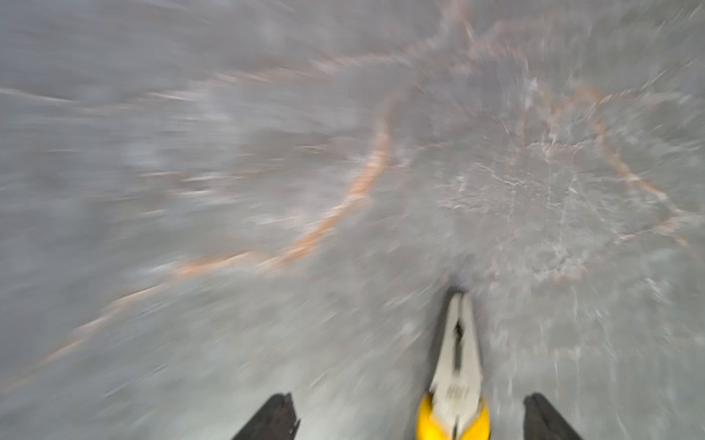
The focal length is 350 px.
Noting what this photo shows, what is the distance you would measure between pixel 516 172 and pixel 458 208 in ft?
0.103

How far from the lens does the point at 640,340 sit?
152mm

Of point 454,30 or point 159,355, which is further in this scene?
point 159,355

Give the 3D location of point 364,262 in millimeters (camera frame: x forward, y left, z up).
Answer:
(159, -7, -18)

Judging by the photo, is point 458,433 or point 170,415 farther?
point 170,415

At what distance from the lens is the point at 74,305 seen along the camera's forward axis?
0.170 metres

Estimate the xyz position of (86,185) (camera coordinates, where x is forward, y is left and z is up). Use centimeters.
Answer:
(16.5, 11.0, 1.3)

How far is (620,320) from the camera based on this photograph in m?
0.152

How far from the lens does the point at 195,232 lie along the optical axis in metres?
0.163

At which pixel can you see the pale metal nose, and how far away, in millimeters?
[455,400], 150 millimeters

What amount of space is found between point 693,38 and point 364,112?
15.8 cm

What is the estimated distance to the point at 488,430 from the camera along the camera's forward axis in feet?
0.493

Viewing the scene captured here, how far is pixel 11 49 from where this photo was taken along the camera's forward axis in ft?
0.532

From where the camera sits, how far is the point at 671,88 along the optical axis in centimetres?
14.2

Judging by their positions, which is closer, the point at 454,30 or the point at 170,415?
the point at 454,30

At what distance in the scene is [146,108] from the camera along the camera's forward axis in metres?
0.160

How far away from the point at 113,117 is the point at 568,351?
0.747 feet

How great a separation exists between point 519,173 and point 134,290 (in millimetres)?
179
